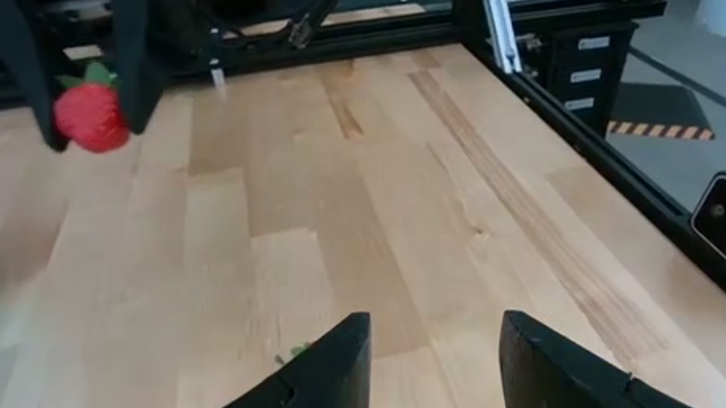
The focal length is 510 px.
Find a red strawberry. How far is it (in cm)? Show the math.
Position in the image: (91, 124)
Endpoints: (59, 128), (120, 109)
Size in the image = √((120 - 59)² + (128 - 109)²) = 64 px
True size ≈ 2.9 cm
Distance = focal length · true size / size in the image = 510 · 2.9 / 64 = 23.1 cm
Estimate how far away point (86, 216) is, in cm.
39.8
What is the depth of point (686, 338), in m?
0.28
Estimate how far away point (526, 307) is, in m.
0.31
